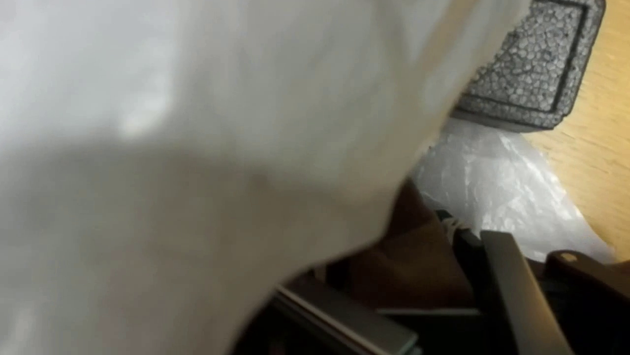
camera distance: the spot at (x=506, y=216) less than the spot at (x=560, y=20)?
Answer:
no
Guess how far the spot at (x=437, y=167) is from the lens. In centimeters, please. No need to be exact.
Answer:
It's about 17 centimeters away.
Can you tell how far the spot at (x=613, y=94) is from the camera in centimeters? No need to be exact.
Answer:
Approximately 16 centimeters.
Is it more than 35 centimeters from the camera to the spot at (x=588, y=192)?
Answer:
no
